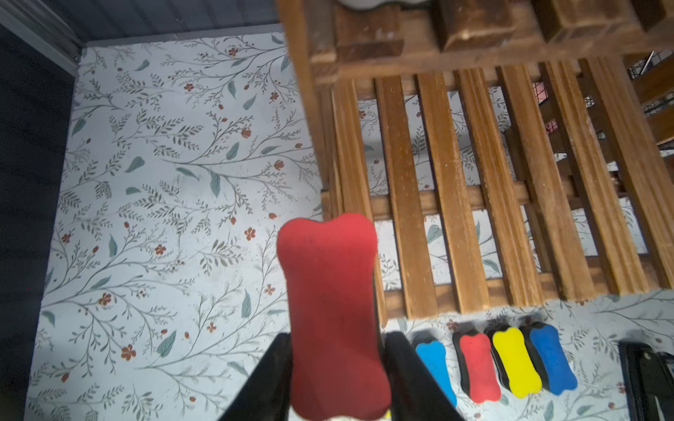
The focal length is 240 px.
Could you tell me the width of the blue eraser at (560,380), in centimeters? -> 3.7cm
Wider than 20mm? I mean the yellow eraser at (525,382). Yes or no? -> Yes
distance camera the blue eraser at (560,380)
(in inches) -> 10.9in
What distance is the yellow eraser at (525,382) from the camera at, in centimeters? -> 27.8cm
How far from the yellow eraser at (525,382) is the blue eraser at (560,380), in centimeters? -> 4.1cm
